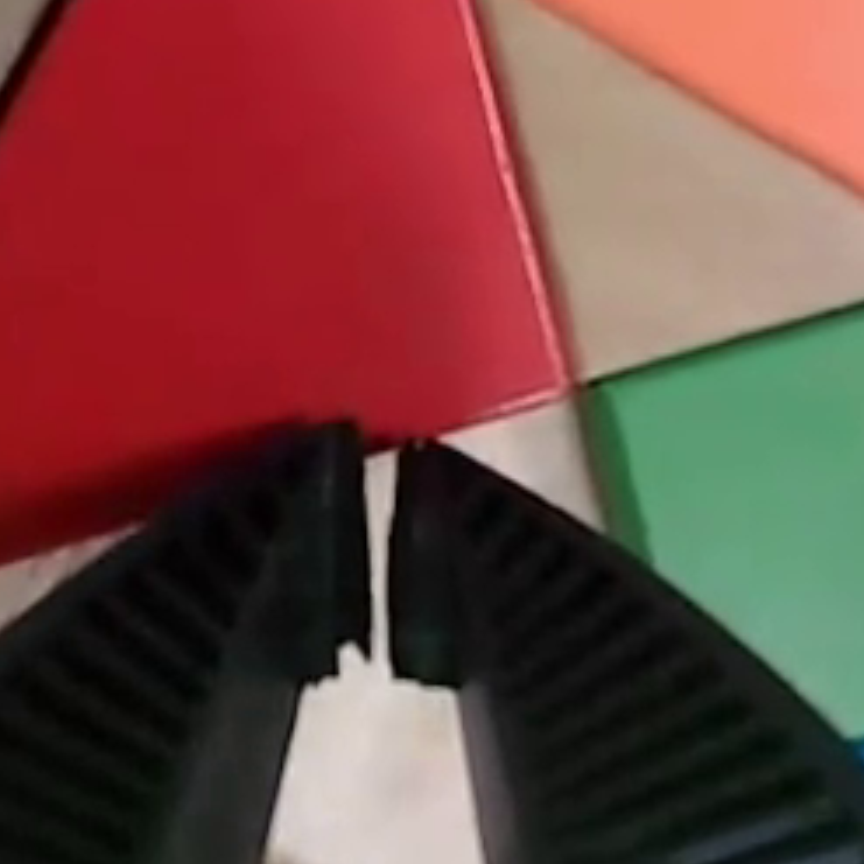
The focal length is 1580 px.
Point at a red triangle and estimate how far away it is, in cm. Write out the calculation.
Location: (239, 218)
Opposite edges: (21, 88), (557, 391)
Apparent size = √((557 - 21)² + (391 - 88)²) = 616 px
True size ≈ 4.8 cm
Distance from the camera = focal length × true size / apparent size = 1580 × 4.8 / 616 = 12.3 cm
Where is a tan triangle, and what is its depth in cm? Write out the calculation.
Location: (697, 236)
Opposite edges: (574, 367), (723, 117)
Apparent size = √((723 - 574)² + (367 - 117)²) = 291 px
True size ≈ 2.3 cm
Distance from the camera = focal length × true size / apparent size = 1580 × 2.3 / 291 = 12.5 cm
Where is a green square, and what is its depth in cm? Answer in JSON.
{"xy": [830, 480], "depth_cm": 12.9}
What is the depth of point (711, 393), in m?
0.127
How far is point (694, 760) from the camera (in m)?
0.091
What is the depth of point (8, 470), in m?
0.124
